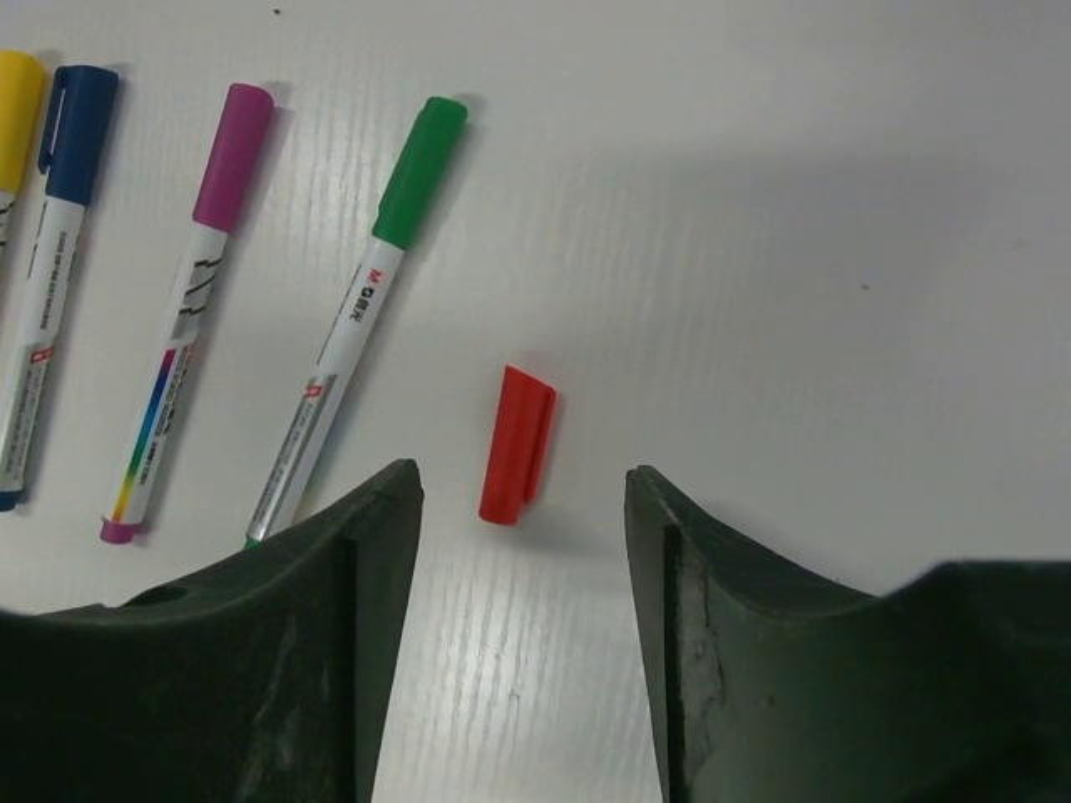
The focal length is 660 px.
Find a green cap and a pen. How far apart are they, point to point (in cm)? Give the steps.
Green cap: at (440, 121), depth: about 17.6 cm
Pen: at (246, 109), depth: about 18.6 cm
Gap in the image plane: about 5.8 cm
Depth gap = 18.6 - 17.6 = 1.0 cm
Total distance = sqrt(gap in the image plane^2 + depth gap^2) = sqrt(5.8^2 + 1.0^2) = 5.9 cm
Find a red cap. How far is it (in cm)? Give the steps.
Pixel: (526, 405)
Opposite edges: (503, 525), (532, 377)
Apparent size = sqrt((532 - 503)^2 + (525 - 377)^2) = 151 px
Physical size: about 4.0 cm
Distance from the camera = focal length * physical size / apparent size = 660 * 4.0 / 151 = 17.5 cm
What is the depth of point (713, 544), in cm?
9.4
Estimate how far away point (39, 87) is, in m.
0.203
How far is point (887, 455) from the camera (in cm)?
16.6
